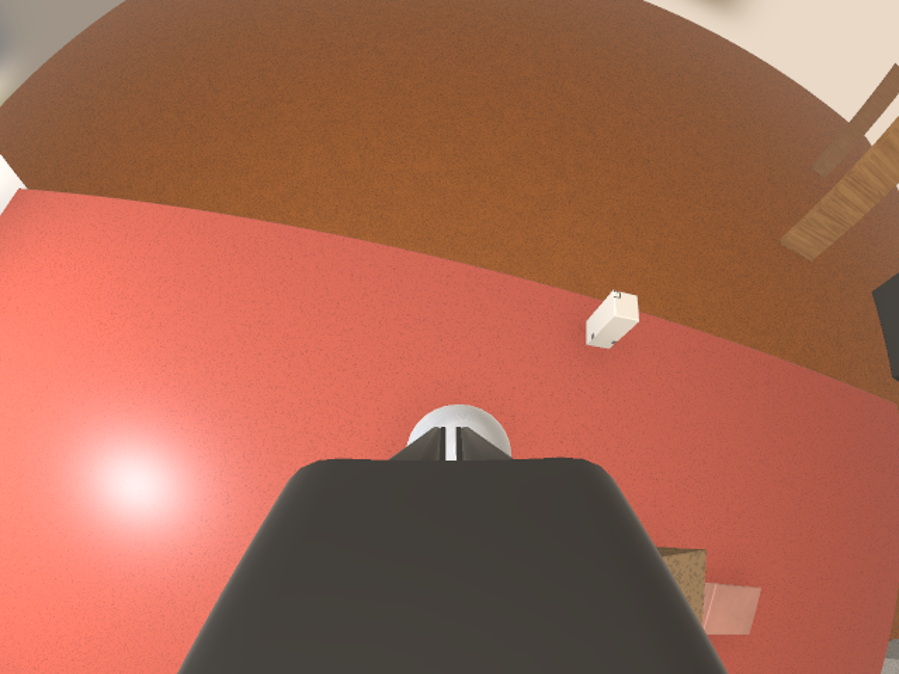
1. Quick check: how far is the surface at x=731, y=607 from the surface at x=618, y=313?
267 millimetres
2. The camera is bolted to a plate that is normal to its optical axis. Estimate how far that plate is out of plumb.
66 degrees
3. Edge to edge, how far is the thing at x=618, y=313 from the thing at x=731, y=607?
222 millimetres
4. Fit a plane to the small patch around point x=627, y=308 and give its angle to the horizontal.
0 degrees
